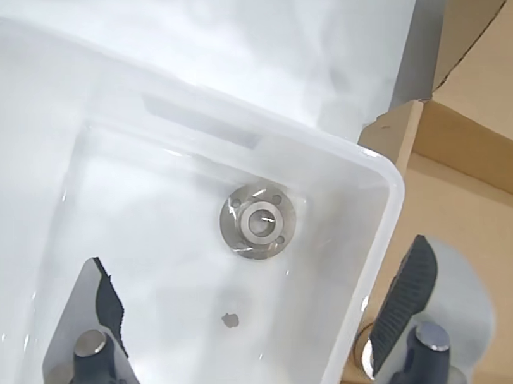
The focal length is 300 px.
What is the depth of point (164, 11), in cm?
20.8
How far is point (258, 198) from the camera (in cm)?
23.4
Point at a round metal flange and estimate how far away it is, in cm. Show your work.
Location: (259, 219)
Edges: (219, 221), (295, 221)
Size in the image = 295 - 219 = 76 px
Physical size ~ 5.8 cm
Depth = focal length * physical size / size in the image = 300 * 5.8 / 76 = 22.9 cm
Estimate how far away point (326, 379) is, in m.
0.168
